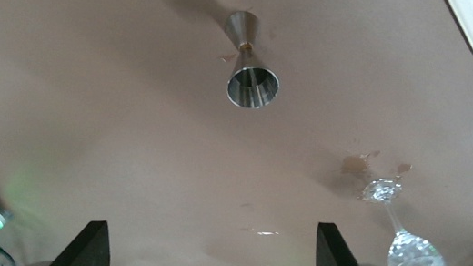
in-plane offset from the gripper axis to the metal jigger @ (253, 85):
Right by 2.8 centimeters; up by 7.0 centimeters
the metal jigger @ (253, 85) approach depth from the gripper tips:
18.0 centimeters
